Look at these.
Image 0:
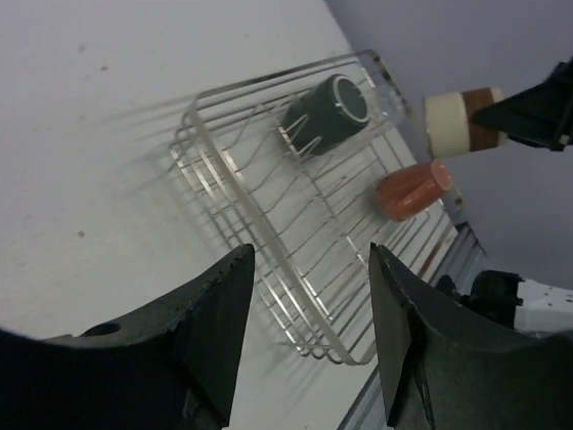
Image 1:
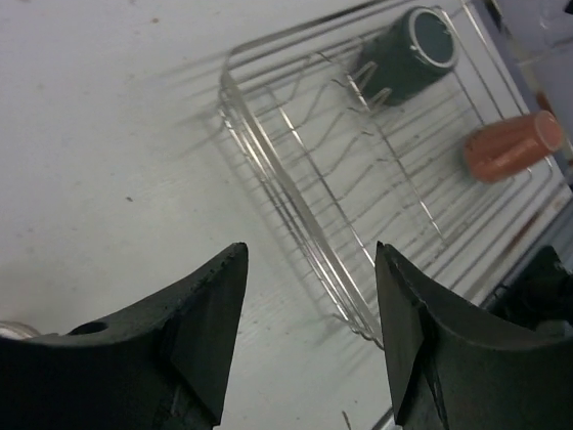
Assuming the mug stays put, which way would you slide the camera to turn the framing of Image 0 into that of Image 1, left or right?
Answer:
left
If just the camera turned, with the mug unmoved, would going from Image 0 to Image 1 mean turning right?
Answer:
no
